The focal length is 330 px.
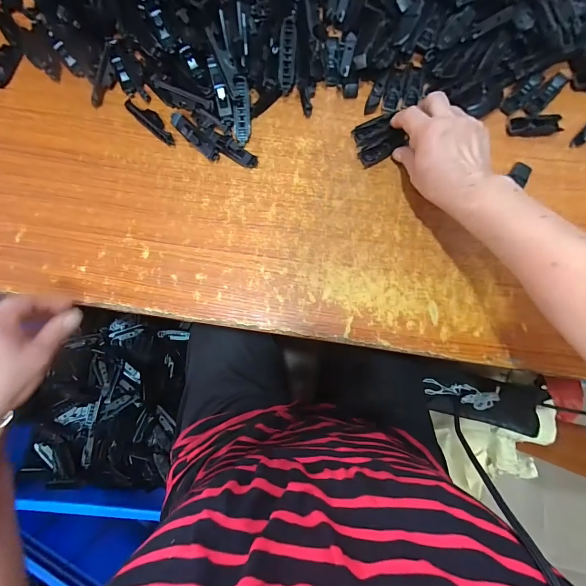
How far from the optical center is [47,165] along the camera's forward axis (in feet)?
1.323

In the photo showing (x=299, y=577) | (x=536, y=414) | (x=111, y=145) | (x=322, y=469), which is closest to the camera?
(x=299, y=577)

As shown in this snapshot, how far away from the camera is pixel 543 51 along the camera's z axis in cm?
43.5

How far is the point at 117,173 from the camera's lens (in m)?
0.410

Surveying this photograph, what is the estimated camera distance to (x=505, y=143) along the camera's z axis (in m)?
0.443

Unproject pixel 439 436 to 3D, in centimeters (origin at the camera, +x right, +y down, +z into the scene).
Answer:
(30.7, 30.4, 71.0)

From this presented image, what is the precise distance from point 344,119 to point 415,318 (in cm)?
26.8

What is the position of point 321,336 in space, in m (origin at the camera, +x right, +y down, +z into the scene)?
(0.033, 0.053, 0.394)

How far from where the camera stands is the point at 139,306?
38.2cm

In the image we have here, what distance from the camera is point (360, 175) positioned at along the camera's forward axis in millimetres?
429

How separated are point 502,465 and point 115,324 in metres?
0.885

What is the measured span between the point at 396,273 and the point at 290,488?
0.875 ft

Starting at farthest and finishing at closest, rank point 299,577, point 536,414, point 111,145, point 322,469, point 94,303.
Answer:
point 536,414 > point 111,145 > point 94,303 > point 322,469 > point 299,577

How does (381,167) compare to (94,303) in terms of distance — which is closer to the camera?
(94,303)

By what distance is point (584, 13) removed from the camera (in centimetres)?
43.2

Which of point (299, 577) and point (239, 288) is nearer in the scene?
point (299, 577)

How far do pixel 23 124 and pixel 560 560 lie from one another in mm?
1416

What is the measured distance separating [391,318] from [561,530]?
939mm

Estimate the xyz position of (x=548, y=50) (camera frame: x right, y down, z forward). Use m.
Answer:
(0.307, -0.293, 0.432)

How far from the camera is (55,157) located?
0.406 m

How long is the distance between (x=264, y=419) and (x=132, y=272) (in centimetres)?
26.0

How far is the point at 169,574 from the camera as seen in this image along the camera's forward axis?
202mm

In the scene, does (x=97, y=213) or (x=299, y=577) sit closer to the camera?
(x=299, y=577)
